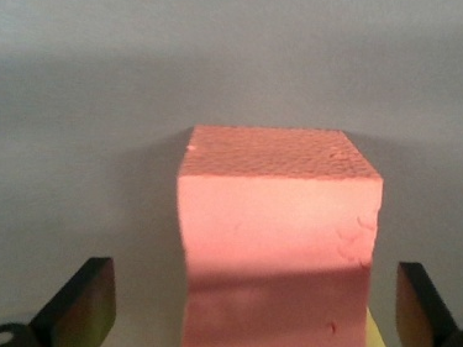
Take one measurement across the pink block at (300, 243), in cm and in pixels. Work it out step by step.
True size ≈ 5.5 cm
Edges: (183, 243), (373, 243)
Apparent size = 373 − 183 = 190 px
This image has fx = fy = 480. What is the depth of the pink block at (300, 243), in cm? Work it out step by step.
Depth = focal length × true size ÷ apparent size = 480 × 5.5 ÷ 190 = 13.9 cm
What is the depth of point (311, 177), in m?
0.137
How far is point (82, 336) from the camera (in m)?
0.128
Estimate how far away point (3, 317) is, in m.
0.198
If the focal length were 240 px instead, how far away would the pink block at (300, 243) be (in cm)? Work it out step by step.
Depth = focal length × true size ÷ apparent size = 240 × 5.5 ÷ 190 = 6.9 cm
